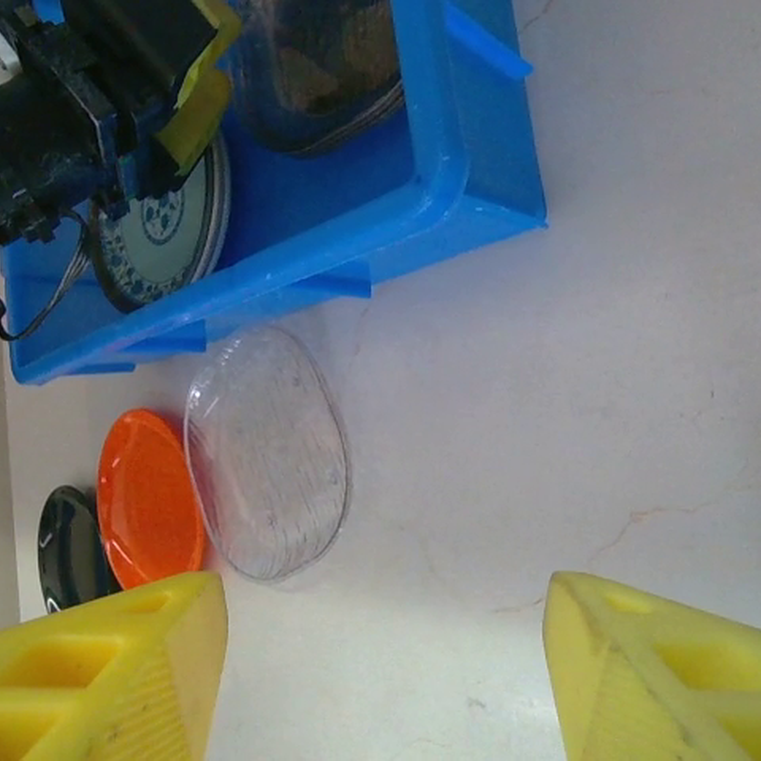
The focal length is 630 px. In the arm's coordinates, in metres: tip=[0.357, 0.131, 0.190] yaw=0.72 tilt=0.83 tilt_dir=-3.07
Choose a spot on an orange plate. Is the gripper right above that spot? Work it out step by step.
Orange plate: at (149, 511)
Going straight down, the gripper lands at: (699, 471)
Offset right in the picture ≈ -0.387 m
Offset up in the picture ≈ -0.069 m
Picture right, in the arm's axes = (cos(yaw), sin(yaw)) = (cos(0.72), sin(0.72)) = (0.752, 0.659)
Picture up, in the arm's axes = (-sin(yaw), cos(yaw)) = (-0.659, 0.752)
Move = offset right × picture right + offset up × picture up = -0.387 × (0.752, 0.659) + (-0.069) × (-0.659, 0.752) = (-0.246, -0.307) m
Target = tip + move = (0.357, 0.131) + (-0.246, -0.307) = (0.111, -0.176) m
Distance to move = √((-0.246)² + (-0.307)²) = 0.393 m
Lined up (within 0.02 m)? 0.393 ≥ 0.02, so no
